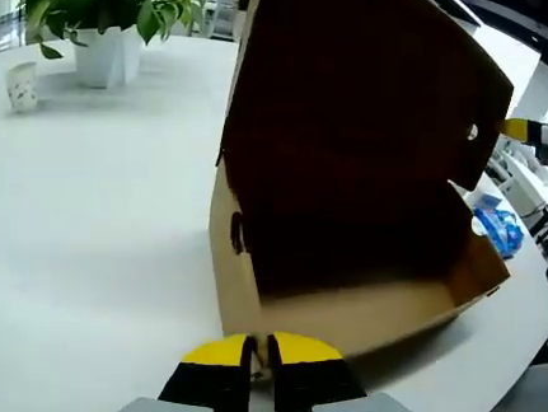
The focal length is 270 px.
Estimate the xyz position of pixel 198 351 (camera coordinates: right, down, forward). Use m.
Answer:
(-0.028, 0.054, 0.087)

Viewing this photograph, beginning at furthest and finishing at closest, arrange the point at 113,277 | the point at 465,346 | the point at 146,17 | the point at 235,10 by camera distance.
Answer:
the point at 235,10
the point at 146,17
the point at 465,346
the point at 113,277

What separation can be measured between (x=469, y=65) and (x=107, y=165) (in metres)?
0.411

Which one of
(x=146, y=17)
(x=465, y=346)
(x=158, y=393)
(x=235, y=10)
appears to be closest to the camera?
(x=158, y=393)

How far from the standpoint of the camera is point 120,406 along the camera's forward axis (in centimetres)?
12.2

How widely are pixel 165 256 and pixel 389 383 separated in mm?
233

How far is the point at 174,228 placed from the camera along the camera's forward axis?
0.244 metres

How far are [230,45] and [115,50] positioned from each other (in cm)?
59.6

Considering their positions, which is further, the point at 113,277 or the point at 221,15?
the point at 221,15

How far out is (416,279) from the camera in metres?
0.267

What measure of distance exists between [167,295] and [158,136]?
234 mm

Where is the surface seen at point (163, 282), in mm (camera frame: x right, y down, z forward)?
(-91, 63, 201)

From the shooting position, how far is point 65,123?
0.307 metres

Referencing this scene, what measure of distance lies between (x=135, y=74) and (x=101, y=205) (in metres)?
0.387

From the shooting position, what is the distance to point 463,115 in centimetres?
22.1

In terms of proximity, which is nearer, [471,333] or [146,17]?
[471,333]

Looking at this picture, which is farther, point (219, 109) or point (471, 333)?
point (219, 109)

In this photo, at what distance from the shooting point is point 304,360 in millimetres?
82

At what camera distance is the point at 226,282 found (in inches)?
6.51

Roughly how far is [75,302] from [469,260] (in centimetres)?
40.6

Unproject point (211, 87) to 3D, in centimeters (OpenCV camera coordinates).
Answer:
(-12.5, -24.5, 50.4)

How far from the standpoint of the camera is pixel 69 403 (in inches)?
4.16

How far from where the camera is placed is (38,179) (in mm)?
226
